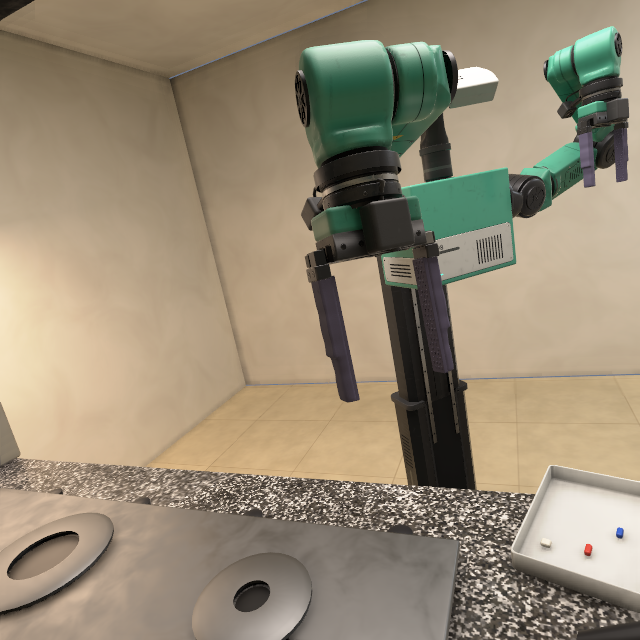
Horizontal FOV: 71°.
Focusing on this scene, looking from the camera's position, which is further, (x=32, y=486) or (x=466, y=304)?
(x=466, y=304)

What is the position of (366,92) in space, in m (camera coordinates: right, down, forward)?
(0.034, -0.167, 0.327)

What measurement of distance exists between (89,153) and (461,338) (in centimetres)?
279.6

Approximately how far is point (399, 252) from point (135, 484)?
2.589 feet

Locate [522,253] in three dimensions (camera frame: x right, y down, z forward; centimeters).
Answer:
(134.6, -44.2, 296.2)

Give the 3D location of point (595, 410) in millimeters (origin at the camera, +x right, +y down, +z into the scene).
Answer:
(1599, 525, 2587)

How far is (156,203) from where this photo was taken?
10.795ft

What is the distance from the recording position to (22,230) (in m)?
2.38

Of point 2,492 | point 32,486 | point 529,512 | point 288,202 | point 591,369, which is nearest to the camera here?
point 529,512

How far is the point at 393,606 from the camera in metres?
0.55

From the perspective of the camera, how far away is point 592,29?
2.50m

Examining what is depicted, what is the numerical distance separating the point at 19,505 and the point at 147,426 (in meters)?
2.17

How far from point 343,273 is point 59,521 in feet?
9.24

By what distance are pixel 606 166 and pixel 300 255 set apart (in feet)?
8.70

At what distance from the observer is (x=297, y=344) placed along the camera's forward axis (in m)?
3.82

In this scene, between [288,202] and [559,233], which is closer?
[559,233]

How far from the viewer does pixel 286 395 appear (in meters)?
3.72

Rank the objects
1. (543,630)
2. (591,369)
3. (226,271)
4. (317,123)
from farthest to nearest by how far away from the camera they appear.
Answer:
1. (226,271)
2. (591,369)
3. (543,630)
4. (317,123)

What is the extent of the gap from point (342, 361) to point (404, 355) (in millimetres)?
830

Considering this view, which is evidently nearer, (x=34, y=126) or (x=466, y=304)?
(x=34, y=126)

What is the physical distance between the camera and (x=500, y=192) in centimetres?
94.2

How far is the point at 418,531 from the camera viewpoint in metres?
0.70

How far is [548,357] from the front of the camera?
3090 millimetres
